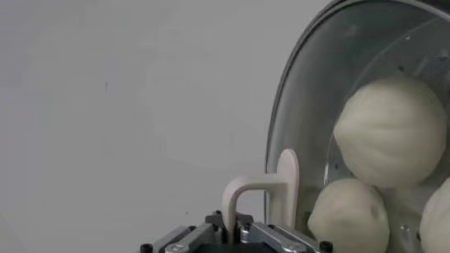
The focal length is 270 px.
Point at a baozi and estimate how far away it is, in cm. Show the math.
Location: (391, 130)
Edges: (366, 184), (418, 81)
Apparent size = sqrt((418 - 366)^2 + (184 - 81)^2) = 115 px
True size: about 7.8 cm
Depth = focal length * true size / apparent size = 270 * 7.8 / 115 = 18.3 cm
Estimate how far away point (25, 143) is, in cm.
46.9
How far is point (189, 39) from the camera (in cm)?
45.0
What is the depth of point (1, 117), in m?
0.46
